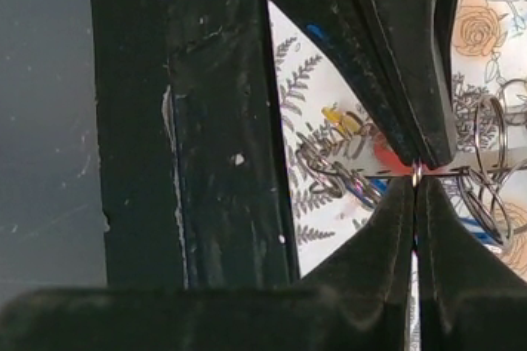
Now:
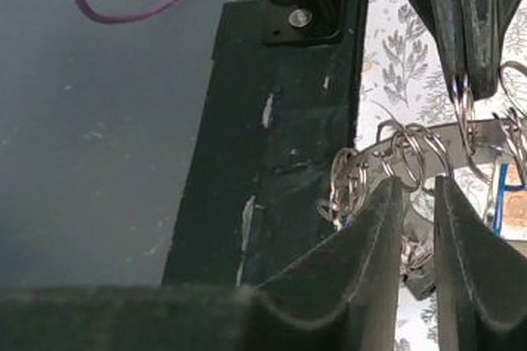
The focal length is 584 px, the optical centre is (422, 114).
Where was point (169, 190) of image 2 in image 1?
[81, 98]
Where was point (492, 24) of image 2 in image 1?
moved
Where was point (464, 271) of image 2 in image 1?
on the gripper
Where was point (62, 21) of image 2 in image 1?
out of view
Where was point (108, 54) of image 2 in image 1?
out of view
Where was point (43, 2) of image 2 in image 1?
out of view
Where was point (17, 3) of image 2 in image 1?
out of view
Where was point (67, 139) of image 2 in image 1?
out of view
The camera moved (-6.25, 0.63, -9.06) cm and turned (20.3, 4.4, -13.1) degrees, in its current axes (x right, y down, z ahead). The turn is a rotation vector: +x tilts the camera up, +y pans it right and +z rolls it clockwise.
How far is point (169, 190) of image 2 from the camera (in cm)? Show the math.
Same point in image 1: (81, 98)
Lens distortion: small
Corrected for the turn = (81, 98) rotated by (-20.3, -4.4, 13.1) degrees = (-5, 223)
Parallax in x = -5 - 169 = -174 px
Pixels from centre = -5 - 422 = -427 px
Depth = (focal length * move right - pixels from centre * move ahead) / parallax = (584 * (-6.25) - (-427) * (-9.06)) / (-174) = (-3650 - 3868.62) / (-174) = -7518.62 / (-174) = 43.2 cm
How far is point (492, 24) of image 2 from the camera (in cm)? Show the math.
Same point in image 1: it moved, so can't triangulate
Depth by eye: about 14.6 cm
